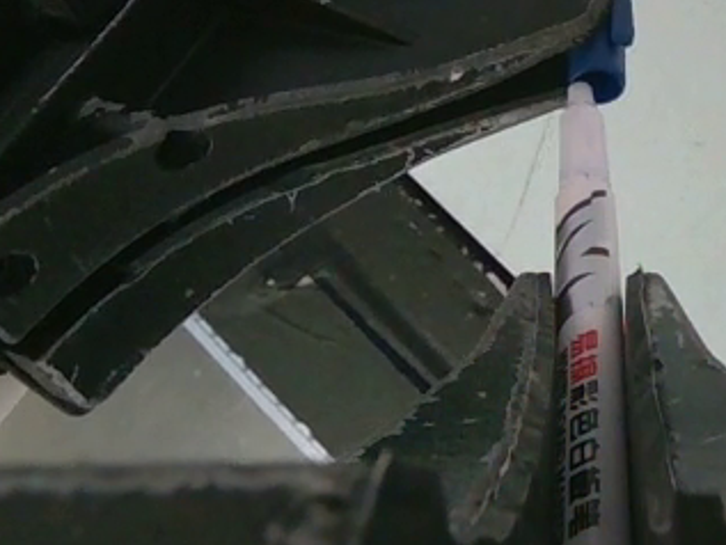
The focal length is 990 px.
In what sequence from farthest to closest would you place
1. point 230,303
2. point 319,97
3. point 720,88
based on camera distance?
1. point 230,303
2. point 720,88
3. point 319,97

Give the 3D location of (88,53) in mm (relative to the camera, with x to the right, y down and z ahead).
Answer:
(-47, -39, 184)

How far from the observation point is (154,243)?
0.19 meters

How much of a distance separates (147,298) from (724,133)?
0.22m

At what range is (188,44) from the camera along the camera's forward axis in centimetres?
20.0

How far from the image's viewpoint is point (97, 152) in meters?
0.17

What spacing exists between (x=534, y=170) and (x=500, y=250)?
36 millimetres

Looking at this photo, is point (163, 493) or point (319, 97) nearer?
point (163, 493)

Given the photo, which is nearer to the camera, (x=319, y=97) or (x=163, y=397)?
(x=319, y=97)

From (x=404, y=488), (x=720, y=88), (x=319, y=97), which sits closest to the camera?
(x=404, y=488)

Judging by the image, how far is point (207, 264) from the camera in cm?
20.3

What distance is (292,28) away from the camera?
0.646 ft

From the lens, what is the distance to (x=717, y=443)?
0.08 metres

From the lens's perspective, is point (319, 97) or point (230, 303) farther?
point (230, 303)

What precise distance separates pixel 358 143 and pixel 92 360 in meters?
0.06

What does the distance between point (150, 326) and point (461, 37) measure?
0.08 m

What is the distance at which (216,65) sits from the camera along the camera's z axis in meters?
0.20

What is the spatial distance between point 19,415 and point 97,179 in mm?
412

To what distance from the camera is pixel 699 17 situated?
33.1 cm

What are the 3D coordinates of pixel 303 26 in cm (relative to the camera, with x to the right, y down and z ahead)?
(-1.1, -4.8, 19.6)

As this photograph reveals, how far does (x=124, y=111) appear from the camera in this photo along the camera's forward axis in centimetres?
18.3

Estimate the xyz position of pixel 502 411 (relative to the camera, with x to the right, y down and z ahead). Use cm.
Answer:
(1.3, 1.3, 9.0)

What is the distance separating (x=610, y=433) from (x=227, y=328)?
391 millimetres
